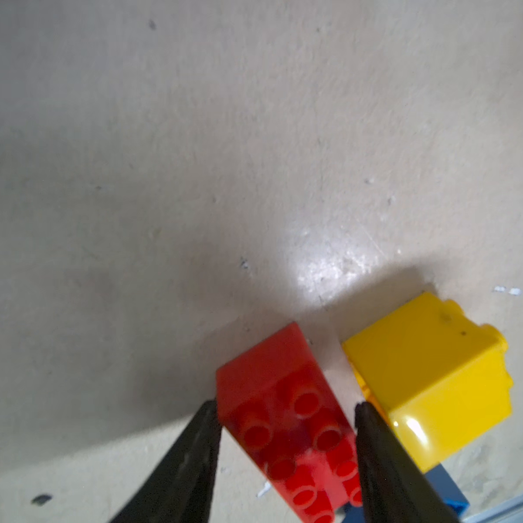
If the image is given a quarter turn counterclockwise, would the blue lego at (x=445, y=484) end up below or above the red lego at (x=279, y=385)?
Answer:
above
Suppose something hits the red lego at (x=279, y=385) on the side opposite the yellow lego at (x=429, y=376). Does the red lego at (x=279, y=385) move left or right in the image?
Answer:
right
